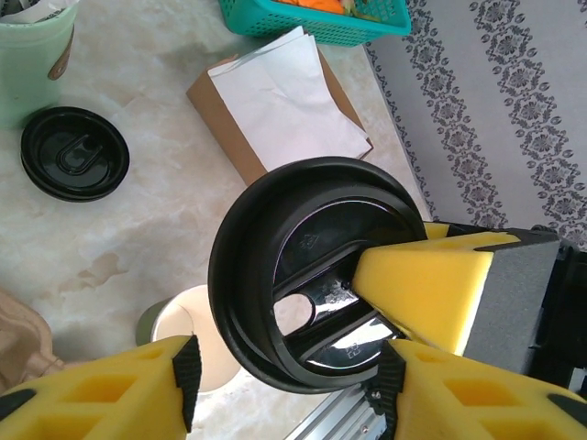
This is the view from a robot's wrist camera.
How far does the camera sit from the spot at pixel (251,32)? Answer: 515 millimetres
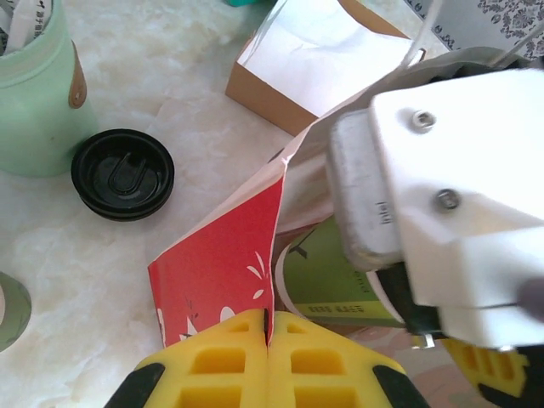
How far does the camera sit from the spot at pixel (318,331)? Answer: 78 millimetres
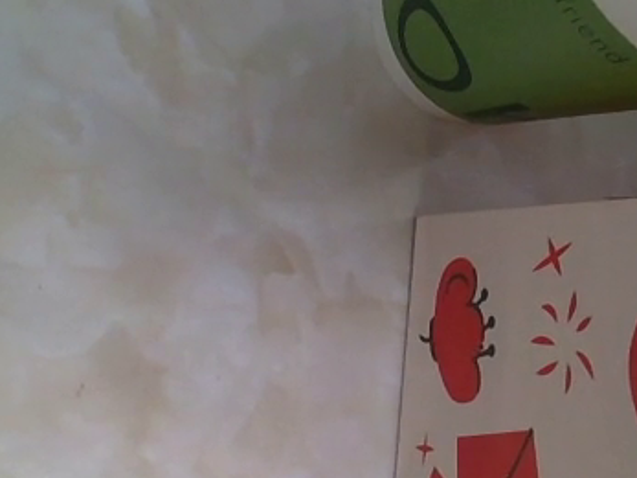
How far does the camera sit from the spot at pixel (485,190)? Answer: 232 millimetres
